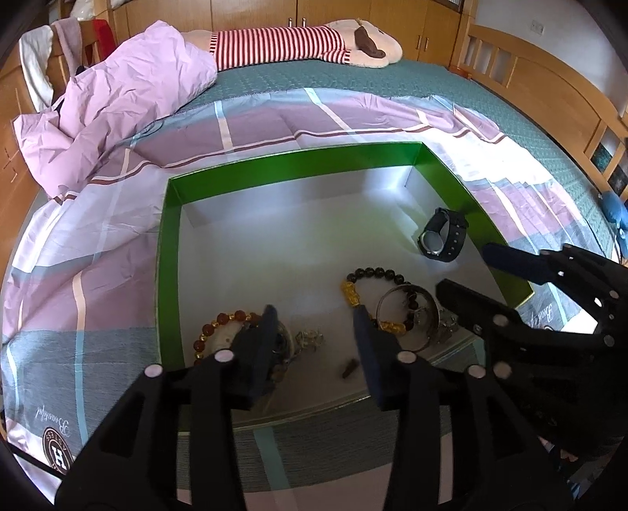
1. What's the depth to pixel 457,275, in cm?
It's roughly 22.6 cm from the lens.
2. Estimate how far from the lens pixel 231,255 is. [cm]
It's roughly 22.7 cm from the lens.
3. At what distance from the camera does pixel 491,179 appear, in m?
Depth: 0.330 m.
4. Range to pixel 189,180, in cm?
Its depth is about 19.5 cm.
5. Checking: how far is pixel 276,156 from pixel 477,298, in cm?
About 19.3 cm.
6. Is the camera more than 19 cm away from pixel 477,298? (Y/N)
N
